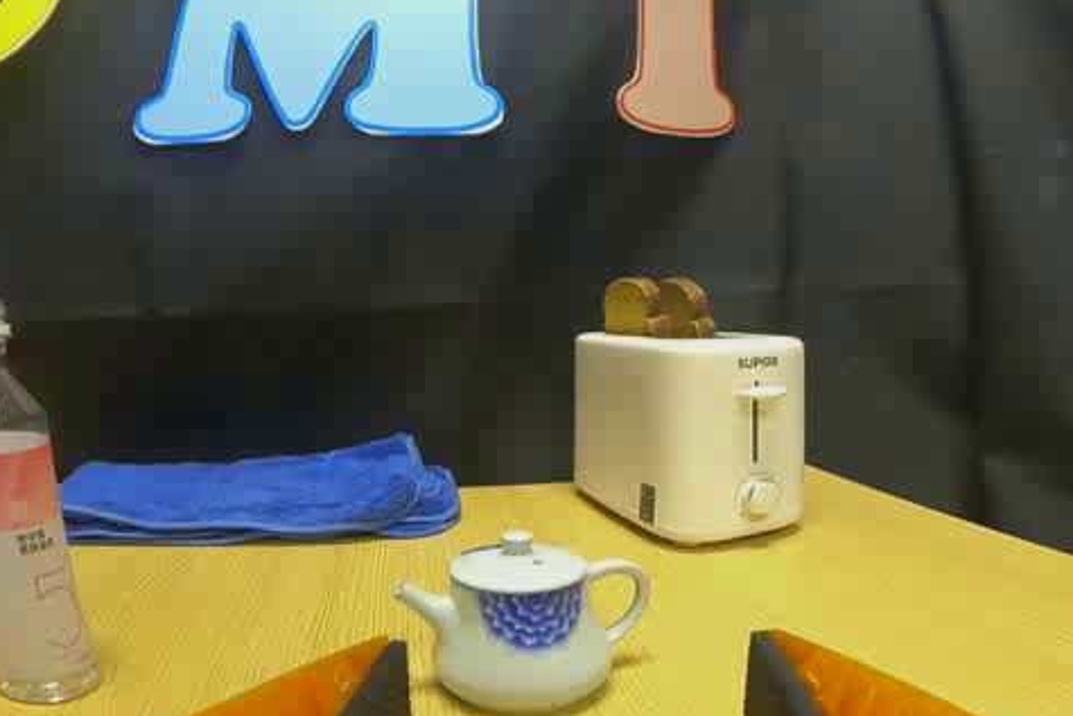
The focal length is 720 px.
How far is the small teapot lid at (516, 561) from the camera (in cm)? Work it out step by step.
Real size: about 5.5 cm
Endpoints: (452, 561), (583, 561)
Size in the image = 583 - 452 = 131 px
Distance from the camera = focal length * real size / size in the image = 720 * 5.5 / 131 = 30.2 cm
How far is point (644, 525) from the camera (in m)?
0.52
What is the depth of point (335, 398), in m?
0.65
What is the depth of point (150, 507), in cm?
47.4
